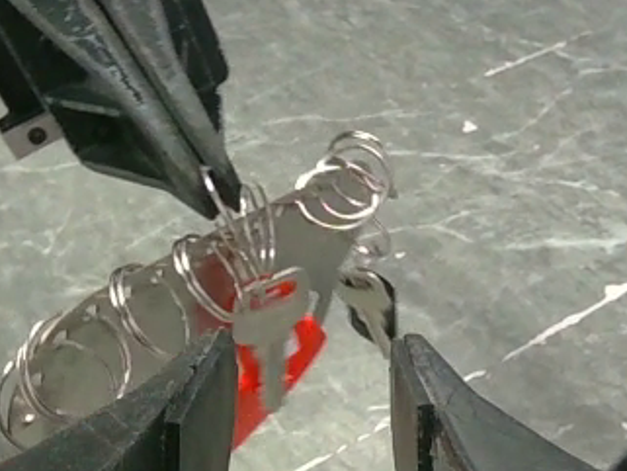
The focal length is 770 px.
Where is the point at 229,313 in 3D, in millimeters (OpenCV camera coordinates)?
(-22, 20, 201)

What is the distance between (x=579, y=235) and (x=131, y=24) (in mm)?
366

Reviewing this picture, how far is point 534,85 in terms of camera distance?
1.970 feet

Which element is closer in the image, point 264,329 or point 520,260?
point 264,329

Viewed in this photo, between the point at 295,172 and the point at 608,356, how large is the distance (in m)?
0.26

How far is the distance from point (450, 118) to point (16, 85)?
0.39 metres

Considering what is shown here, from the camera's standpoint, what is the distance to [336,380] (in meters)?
0.44

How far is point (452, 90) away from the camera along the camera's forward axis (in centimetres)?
60.8

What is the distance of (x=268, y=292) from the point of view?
204 millimetres

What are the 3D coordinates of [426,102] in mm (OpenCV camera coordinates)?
(89, -104, 602)

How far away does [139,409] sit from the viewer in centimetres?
10.2

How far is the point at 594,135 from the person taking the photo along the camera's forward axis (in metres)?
0.55

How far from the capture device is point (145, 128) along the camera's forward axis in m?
0.20

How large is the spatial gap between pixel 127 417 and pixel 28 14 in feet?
0.47

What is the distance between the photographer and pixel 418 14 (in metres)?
0.69

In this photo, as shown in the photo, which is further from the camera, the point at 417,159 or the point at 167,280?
the point at 417,159

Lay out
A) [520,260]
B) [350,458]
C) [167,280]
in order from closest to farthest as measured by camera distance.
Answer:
[167,280] < [350,458] < [520,260]

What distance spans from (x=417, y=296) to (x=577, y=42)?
0.29 meters

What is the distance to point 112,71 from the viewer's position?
20.1cm

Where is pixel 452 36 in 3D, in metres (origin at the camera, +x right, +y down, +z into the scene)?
(0.119, -0.171, 0.659)

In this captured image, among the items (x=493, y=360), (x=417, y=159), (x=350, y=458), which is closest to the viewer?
(x=350, y=458)

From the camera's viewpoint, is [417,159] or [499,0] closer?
[417,159]

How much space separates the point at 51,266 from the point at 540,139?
359mm
